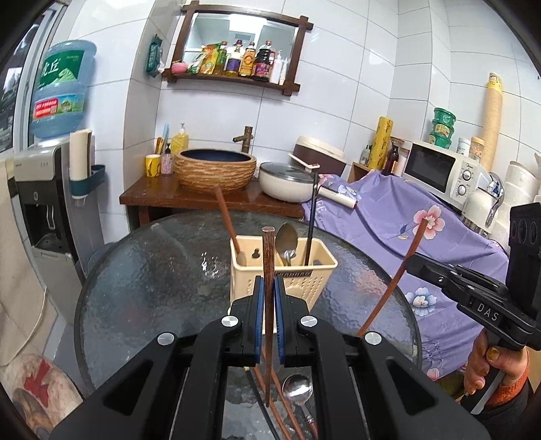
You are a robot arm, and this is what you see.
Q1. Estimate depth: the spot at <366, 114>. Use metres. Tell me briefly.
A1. Looking through the camera, the spot at <366, 114> is about 1.149m away.

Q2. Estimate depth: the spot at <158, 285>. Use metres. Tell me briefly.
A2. Looking through the camera, the spot at <158, 285> is about 0.366m away.

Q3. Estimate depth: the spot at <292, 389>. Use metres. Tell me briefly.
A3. Looking through the camera, the spot at <292, 389> is about 0.219m away.

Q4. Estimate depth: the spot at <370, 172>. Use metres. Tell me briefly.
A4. Looking through the camera, the spot at <370, 172> is about 1.102m away.

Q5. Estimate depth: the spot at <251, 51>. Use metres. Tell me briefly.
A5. Looking through the camera, the spot at <251, 51> is about 0.790m away.

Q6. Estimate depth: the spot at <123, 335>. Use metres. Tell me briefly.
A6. Looking through the camera, the spot at <123, 335> is about 0.243m away.

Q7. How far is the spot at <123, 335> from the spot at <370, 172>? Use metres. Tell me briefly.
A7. The direct distance between the spot at <123, 335> and the spot at <370, 172> works out to 1.302m.

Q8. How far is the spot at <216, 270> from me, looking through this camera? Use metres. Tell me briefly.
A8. Looking through the camera, the spot at <216, 270> is about 0.449m away.

